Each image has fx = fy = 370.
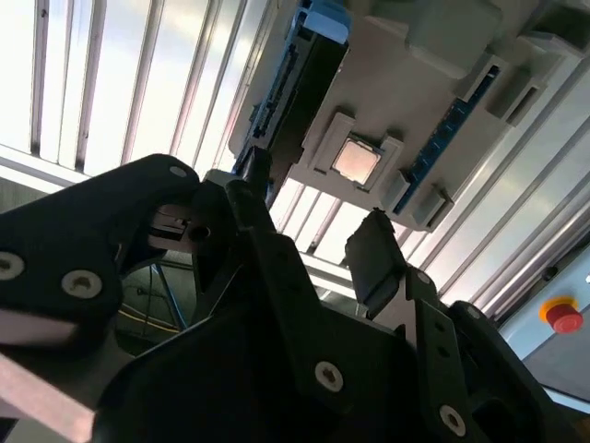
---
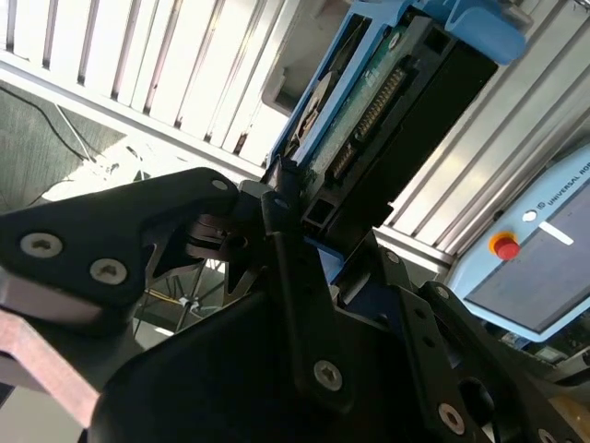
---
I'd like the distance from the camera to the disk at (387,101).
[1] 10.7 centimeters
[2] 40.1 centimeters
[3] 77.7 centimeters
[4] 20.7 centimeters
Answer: [1] 10.7 centimeters
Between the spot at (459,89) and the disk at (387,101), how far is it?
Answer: 2.0 centimeters
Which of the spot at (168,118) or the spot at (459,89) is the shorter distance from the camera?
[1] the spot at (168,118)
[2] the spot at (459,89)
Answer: [2] the spot at (459,89)
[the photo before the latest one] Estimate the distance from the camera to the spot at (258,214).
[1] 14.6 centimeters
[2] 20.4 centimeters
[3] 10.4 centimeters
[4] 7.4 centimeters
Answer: [3] 10.4 centimeters
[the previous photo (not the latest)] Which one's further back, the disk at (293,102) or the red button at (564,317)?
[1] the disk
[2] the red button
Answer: [2] the red button
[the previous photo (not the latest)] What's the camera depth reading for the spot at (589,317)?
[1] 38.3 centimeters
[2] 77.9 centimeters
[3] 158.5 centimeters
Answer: [1] 38.3 centimeters
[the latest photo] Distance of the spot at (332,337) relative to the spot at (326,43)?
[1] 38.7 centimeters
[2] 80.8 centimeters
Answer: [1] 38.7 centimeters
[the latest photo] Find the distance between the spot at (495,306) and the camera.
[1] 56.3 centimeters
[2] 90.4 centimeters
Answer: [1] 56.3 centimeters
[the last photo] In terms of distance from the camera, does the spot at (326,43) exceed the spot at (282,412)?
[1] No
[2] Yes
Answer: [2] Yes
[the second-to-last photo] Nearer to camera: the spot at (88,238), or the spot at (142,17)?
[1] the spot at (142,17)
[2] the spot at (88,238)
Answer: [2] the spot at (88,238)
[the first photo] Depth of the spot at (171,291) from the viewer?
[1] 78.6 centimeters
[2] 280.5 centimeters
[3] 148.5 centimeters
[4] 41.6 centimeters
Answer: [3] 148.5 centimeters
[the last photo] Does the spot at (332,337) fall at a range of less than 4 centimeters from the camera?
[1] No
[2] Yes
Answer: [1] No
